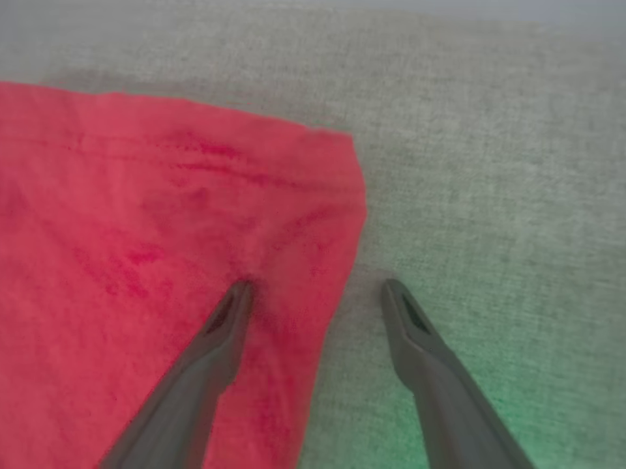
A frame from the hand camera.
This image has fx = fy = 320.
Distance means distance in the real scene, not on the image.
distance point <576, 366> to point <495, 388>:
2.5 cm.
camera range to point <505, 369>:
10.3 cm.
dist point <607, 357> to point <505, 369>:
3.0 cm.
